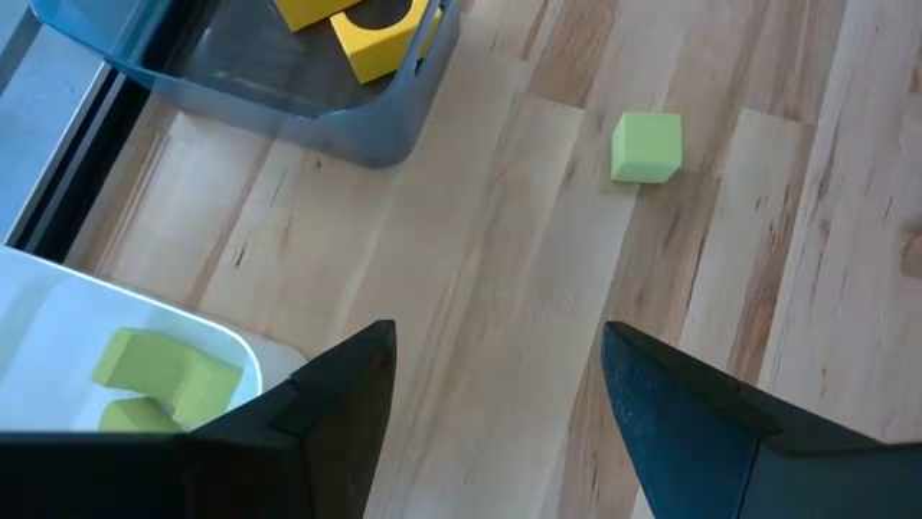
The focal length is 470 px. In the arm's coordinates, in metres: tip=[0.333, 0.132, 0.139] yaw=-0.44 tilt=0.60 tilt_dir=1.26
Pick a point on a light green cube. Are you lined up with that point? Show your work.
Light green cube: pixel (649, 131)
Going straight down, the gripper lands at: (507, 365)
Offset right in the picture ≈ 0.078 m
Offset up in the picture ≈ 0.121 m
Picture right, in the arm's axes = (cos(yaw), sin(yaw)) = (cos(-0.44), sin(-0.44)) = (0.905, -0.426)
Picture up, in the arm's axes = (-sin(yaw), cos(yaw)) = (0.426, 0.905)
Move = offset right × picture right + offset up × picture up = 0.078 × (0.905, -0.426) + 0.121 × (0.426, 0.905) = (0.122, 0.076) m
New position = tip + move = (0.333, 0.132) + (0.122, 0.076) = (0.455, 0.208) m
Distance to move = √(0.122² + 0.076²) = 0.144 m
Lined up (within 0.02 m)? 0.144 ≥ 0.02, so no
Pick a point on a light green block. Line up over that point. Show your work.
Light green block: pixel (154, 366)
Going straight down, the gripper lands at: (507, 365)
Offset right in the picture ≈ -0.185 m
Offset up in the picture ≈ -0.002 m
Picture right, in the arm's axes = (cos(yaw), sin(yaw)) = (cos(-0.44), sin(-0.44)) = (0.905, -0.426)
Picture up, in the arm's axes = (-sin(yaw), cos(yaw)) = (0.426, 0.905)
Move = offset right × picture right + offset up × picture up = -0.185 × (0.905, -0.426) + (-0.002) × (0.426, 0.905) = (-0.168, 0.077) m
New position = tip + move = (0.333, 0.132) + (-0.168, 0.077) = (0.165, 0.209) m
Distance to move = √((-0.168)² + 0.077²) = 0.185 m
Lined up to begin with (within 0.02 m)? 0.185 ≥ 0.02, so no
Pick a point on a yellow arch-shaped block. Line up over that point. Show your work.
Yellow arch-shaped block: pixel (376, 48)
Going straight down, the gripper lands at: (507, 365)
Offset right in the picture ≈ -0.073 m
Offset up in the picture ≈ 0.181 m
Picture right, in the arm's axes = (cos(yaw), sin(yaw)) = (cos(-0.44), sin(-0.44)) = (0.905, -0.426)
Picture up, in the arm's axes = (-sin(yaw), cos(yaw)) = (0.426, 0.905)
Move = offset right × picture right + offset up × picture up = -0.073 × (0.905, -0.426) + 0.181 × (0.426, 0.905) = (0.011, 0.195) m
New position = tip + move = (0.333, 0.132) + (0.011, 0.195) = (0.344, 0.327) m
Distance to move = √(0.011² + 0.195²) = 0.195 m
Lined up to begin with (within 0.02 m)? 0.195 ≥ 0.02, so no
